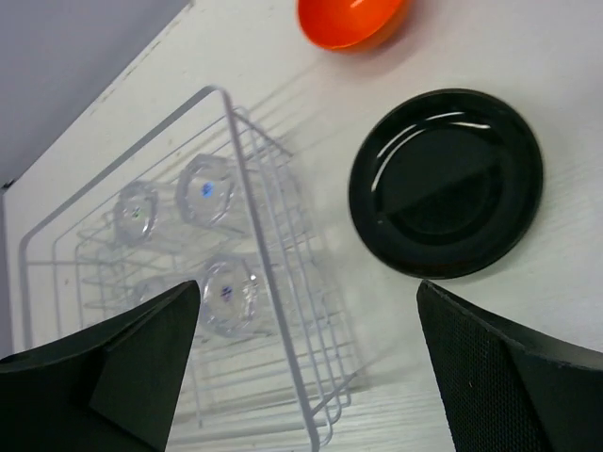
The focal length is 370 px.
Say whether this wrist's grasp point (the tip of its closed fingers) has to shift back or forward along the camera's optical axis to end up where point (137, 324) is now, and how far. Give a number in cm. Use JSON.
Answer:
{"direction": "back", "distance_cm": 5.2}

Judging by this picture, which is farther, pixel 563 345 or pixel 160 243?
pixel 160 243

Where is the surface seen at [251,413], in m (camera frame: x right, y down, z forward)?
(-0.063, 0.199, 0.403)

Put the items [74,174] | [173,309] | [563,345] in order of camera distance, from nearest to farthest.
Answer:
1. [563,345]
2. [173,309]
3. [74,174]

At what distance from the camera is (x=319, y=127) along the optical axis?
388 mm

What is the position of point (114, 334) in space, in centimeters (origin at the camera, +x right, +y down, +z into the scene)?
(-4.8, 2.5, 9.0)

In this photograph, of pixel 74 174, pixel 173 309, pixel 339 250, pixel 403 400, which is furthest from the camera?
pixel 74 174

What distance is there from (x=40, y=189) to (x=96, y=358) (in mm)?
822

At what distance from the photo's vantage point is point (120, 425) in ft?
0.289

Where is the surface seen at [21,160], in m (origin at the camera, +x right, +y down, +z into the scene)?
(-0.625, -0.155, 0.794)

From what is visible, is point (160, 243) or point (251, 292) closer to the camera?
point (251, 292)

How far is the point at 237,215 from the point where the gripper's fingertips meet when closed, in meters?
0.181

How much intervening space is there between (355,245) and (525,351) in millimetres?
277

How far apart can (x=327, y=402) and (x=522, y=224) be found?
0.230 m

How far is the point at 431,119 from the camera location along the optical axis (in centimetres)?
31.0

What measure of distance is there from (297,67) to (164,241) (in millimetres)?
237

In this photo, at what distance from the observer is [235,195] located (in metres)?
0.305

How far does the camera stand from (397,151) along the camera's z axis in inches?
12.87

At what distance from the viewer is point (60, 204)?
0.675 m

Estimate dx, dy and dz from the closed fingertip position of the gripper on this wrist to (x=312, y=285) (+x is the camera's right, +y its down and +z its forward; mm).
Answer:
(5, 37, 227)

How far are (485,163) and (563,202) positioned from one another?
2.41 inches

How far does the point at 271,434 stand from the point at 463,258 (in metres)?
0.269

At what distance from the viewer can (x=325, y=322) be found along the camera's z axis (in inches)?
14.33

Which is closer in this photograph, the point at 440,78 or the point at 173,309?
the point at 173,309

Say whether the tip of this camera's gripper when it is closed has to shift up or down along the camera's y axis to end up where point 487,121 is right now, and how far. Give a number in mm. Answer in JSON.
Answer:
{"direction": "up", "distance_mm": 102}

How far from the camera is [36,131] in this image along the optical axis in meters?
0.721

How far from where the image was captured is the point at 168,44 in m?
0.543
